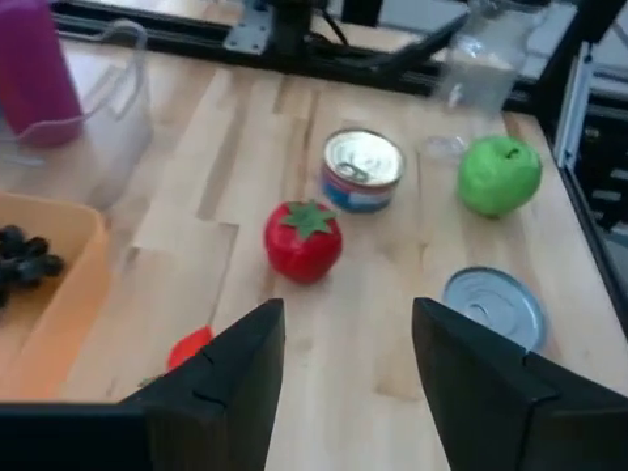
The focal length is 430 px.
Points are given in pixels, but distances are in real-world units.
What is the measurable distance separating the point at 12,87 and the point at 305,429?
1.285 feet

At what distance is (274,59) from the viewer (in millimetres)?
574

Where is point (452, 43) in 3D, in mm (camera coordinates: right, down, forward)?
(140, -194, 428)

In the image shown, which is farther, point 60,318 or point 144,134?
point 144,134

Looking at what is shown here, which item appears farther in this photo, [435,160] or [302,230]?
[435,160]

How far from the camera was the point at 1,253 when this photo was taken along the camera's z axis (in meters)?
0.312

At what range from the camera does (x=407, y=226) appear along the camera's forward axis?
430 millimetres

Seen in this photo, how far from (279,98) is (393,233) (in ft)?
0.806

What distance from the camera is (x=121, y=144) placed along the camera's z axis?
0.453 meters

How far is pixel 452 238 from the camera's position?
427 millimetres

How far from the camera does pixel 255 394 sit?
0.235ft

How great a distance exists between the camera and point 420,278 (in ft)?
1.281

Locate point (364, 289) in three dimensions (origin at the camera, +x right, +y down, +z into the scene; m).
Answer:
(0.044, 0.048, 0.374)

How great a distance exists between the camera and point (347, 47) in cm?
60.6

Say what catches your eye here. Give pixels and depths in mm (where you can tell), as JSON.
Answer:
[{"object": "red plastic tomato", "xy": [304, 242], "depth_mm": 328}, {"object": "orange tray", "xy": [50, 308], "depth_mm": 255}, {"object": "green apple", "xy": [500, 177], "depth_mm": 407}, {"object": "pale wooden desk", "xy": [233, 172], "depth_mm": 449}, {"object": "small red fruit", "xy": [190, 349]}]

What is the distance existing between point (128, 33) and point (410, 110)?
40.2cm

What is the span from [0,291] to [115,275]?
79mm
